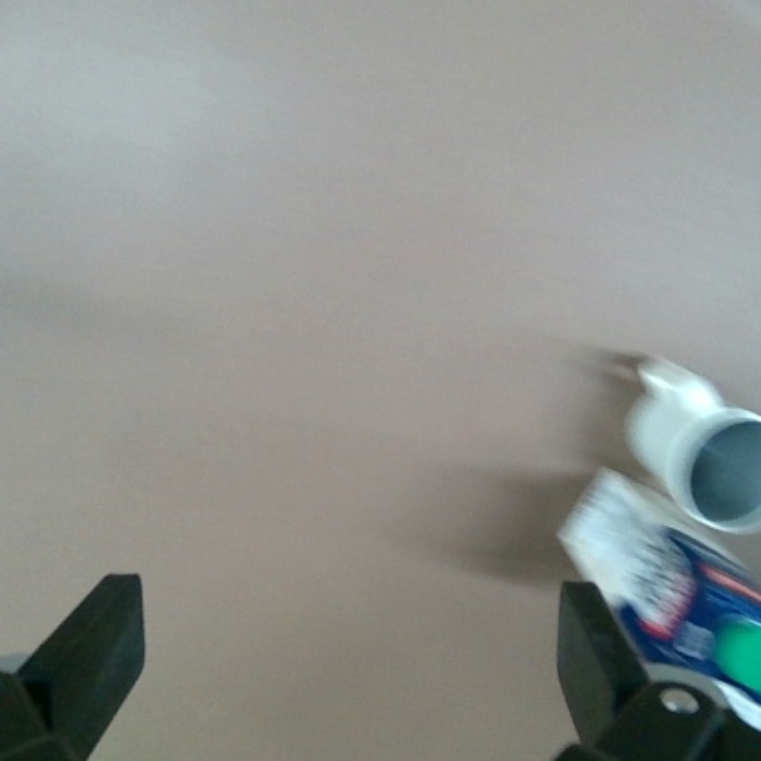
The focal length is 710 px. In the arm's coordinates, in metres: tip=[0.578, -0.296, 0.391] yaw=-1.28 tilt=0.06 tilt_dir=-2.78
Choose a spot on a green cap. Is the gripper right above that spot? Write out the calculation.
Green cap: pixel (752, 656)
Spot straight below the gripper: (381, 357)
Gap right in the picture ≈ 0.208 m
Gap up in the picture ≈ -0.145 m
Picture right, in the arm's axes = (cos(yaw), sin(yaw)) = (cos(-1.28), sin(-1.28)) = (0.287, -0.958)
Picture up, in the arm's axes = (-sin(yaw), cos(yaw)) = (0.958, 0.287)
Move = gap right × picture right + gap up × picture up = 0.208 × (0.287, -0.958) + (-0.145) × (0.958, 0.287) = (-0.079, -0.241) m
Goal = tip + move = (0.578, -0.296) + (-0.079, -0.241) = (0.499, -0.537) m
Distance to move = √((-0.079)² + (-0.241)²) = 0.254 m
Lined up (within 0.02 m)? 0.254 ≥ 0.02, so no
